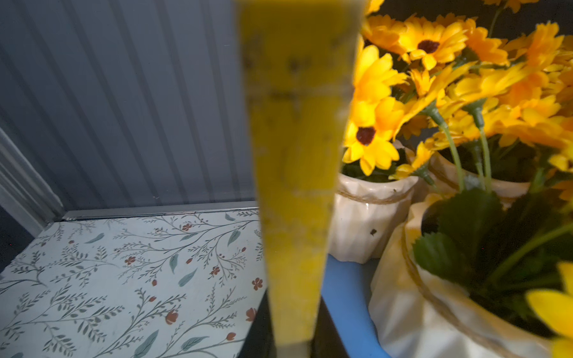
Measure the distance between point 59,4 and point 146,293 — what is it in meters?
0.367

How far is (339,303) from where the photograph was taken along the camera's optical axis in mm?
168

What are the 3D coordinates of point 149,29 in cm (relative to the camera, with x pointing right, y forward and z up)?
(-18.3, 28.7, 18.8)

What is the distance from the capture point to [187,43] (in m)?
0.300

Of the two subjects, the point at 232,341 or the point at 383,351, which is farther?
the point at 232,341

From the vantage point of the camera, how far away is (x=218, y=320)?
0.287m

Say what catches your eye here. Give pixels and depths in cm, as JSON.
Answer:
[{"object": "white ribbed pot", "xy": [365, 221], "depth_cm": 16.7}]

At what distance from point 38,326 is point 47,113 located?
0.935 feet

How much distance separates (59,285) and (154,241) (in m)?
0.126

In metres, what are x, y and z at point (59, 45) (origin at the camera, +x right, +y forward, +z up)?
(-0.305, 0.291, 0.169)

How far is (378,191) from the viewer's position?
0.507 feet

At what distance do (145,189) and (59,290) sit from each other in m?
0.185

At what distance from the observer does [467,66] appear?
12.0cm

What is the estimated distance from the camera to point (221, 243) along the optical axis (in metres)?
0.373

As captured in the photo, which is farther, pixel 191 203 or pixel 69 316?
pixel 191 203

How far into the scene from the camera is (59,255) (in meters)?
0.359

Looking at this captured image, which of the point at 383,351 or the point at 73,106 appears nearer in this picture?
the point at 383,351

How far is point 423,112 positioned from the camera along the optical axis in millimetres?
129
